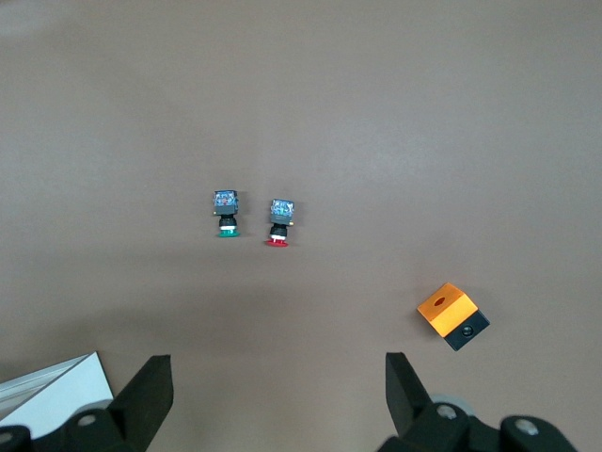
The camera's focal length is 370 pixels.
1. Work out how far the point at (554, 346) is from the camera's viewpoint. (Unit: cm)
~64.0 cm
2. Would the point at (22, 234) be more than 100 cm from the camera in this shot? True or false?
false
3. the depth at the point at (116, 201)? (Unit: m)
~0.640 m
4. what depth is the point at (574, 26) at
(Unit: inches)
~23.1 in
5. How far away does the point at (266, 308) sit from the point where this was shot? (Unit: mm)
~650 mm
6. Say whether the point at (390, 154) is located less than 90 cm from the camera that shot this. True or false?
true
